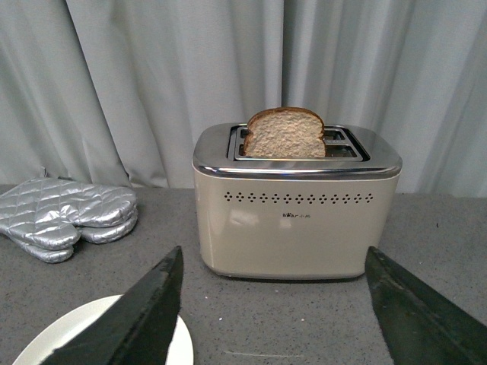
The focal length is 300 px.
how far left-right is the toaster near 279,218 relative to the hand
A. 3.3 cm to the right
B. 3.3 cm to the left
A.
Would you say the bread near 281,132 is left or right of the gripper?
A. right
B. left
A.
By how much should the gripper move forward to bring its tips level with the toaster near 279,218?
A. 21.4 cm
B. 42.9 cm
A.
If the end effector travels 10 cm straight along where it's pointed, does it stop short of the bread near 281,132?
A. No
B. Yes
B.
